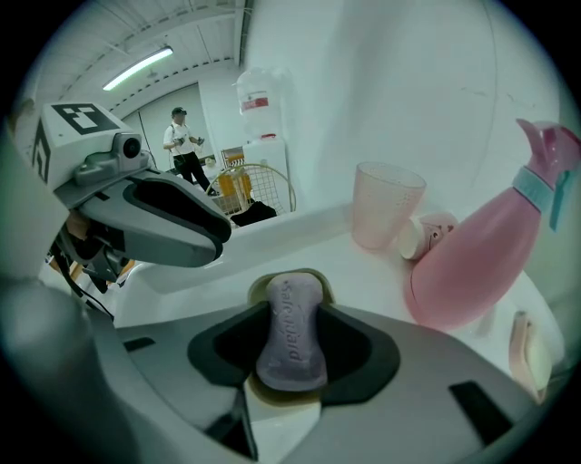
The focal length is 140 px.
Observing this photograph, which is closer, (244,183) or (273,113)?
(273,113)

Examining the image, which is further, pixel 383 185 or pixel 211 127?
pixel 211 127

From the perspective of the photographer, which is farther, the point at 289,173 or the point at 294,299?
the point at 289,173

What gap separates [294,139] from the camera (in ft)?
2.306

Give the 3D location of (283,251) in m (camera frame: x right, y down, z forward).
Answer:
(-0.011, 0.020, 0.179)

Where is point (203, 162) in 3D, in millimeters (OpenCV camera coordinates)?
(-2373, -1983, 3074)

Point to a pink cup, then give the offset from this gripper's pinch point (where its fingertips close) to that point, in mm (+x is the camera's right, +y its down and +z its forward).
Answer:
[386, 213], offset (99, -75, 11)

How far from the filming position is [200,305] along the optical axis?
129mm

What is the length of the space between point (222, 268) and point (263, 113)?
100.7 cm

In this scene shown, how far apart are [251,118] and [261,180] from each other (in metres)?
0.449

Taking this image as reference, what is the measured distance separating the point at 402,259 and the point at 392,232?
50 millimetres

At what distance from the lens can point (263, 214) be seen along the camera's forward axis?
888 mm

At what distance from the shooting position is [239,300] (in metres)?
0.134

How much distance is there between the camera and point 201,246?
0.254 ft

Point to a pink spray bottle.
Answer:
[471, 264]

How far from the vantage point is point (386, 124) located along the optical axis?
0.701 feet

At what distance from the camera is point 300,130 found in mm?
608

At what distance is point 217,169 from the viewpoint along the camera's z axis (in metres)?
3.235

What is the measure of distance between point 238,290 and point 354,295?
0.126m
